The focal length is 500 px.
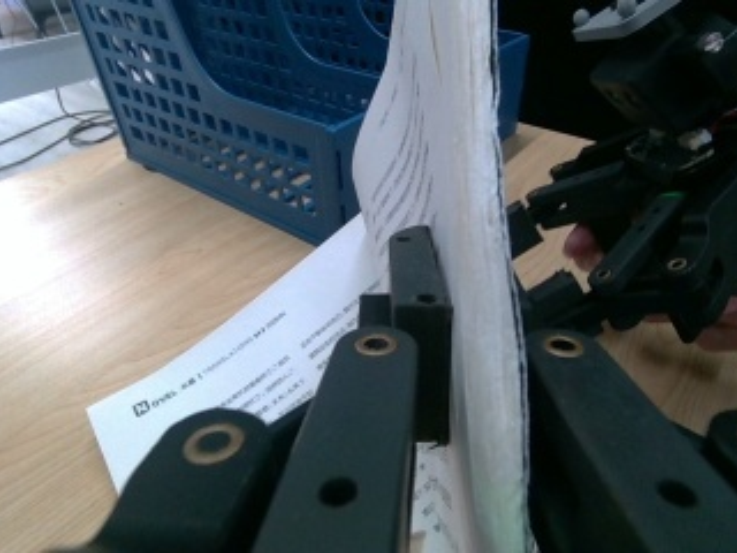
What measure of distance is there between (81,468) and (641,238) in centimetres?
24.3

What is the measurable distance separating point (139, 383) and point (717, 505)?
258 millimetres

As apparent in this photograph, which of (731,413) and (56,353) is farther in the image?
(56,353)

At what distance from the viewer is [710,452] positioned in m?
0.06

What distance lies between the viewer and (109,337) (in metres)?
0.29

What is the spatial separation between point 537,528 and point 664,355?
0.23m

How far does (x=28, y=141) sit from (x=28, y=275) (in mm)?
1990

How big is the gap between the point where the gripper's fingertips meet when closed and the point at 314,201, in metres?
0.22

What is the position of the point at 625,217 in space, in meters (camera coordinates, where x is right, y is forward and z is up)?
(0.113, 0.210, 0.026)

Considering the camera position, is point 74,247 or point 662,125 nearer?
point 662,125

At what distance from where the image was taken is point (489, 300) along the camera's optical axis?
6.9 cm

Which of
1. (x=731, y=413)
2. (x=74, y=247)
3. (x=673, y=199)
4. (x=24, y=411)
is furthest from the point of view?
(x=74, y=247)

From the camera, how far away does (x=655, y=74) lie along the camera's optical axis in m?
0.16

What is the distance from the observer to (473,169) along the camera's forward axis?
0.07 metres

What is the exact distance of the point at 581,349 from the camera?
7.4cm

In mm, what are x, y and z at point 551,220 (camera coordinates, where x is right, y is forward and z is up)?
(88, 233, 27)

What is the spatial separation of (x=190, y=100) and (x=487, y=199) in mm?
332

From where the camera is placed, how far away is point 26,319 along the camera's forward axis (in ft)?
0.99

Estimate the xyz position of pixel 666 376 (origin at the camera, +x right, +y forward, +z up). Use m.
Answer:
(0.151, 0.241, -0.051)

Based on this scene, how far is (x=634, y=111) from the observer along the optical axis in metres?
0.17

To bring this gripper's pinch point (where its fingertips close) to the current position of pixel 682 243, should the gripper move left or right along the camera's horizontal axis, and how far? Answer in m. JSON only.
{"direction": "right", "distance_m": 0.087}

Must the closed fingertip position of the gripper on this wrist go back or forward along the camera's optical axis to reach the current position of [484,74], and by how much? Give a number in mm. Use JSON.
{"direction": "back", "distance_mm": 39}

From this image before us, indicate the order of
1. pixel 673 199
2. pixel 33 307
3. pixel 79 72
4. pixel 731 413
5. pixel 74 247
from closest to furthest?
pixel 731 413 < pixel 673 199 < pixel 33 307 < pixel 74 247 < pixel 79 72

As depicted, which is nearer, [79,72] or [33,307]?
[33,307]

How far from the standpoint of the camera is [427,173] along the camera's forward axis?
10.5cm

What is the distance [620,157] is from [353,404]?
0.680ft

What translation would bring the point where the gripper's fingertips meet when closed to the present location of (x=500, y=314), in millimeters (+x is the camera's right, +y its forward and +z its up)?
(5, -39, -10)
